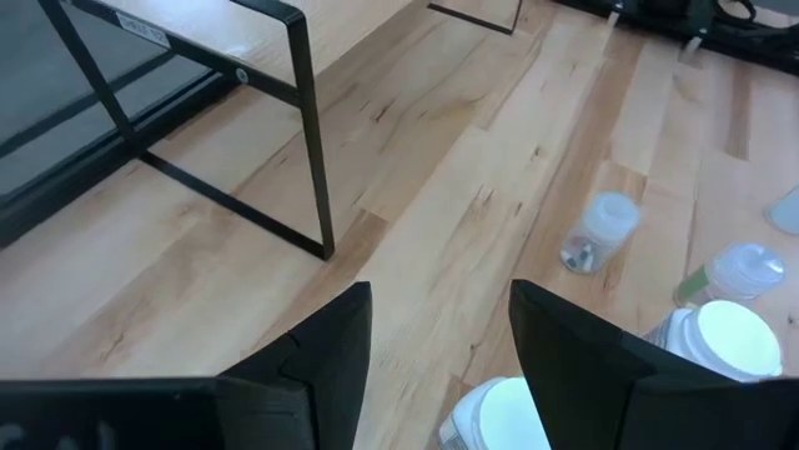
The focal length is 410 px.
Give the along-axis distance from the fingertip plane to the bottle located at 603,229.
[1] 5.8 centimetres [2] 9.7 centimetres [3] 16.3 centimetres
[3]
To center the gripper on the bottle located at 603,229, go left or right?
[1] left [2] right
[2]
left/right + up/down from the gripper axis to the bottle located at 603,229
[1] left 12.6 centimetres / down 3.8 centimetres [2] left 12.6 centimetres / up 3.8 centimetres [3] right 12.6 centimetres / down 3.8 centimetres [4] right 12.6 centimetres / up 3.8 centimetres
[3]
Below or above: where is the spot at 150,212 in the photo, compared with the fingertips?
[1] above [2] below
[1]
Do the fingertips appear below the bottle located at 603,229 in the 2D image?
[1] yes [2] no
[1]
